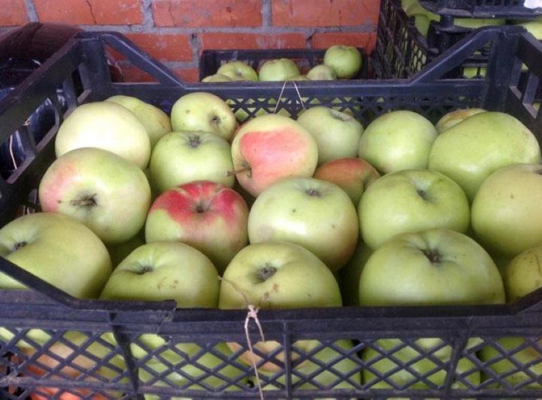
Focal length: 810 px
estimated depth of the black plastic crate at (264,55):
175 centimetres.
